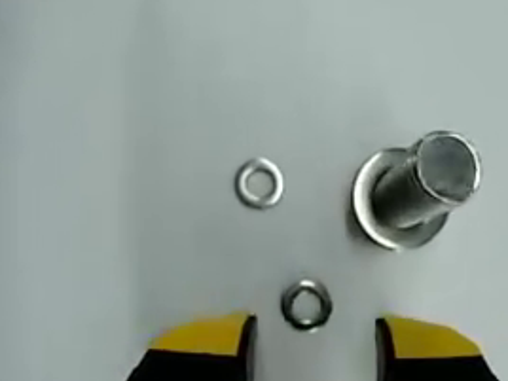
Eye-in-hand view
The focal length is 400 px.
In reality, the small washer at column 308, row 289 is 2 cm wide.
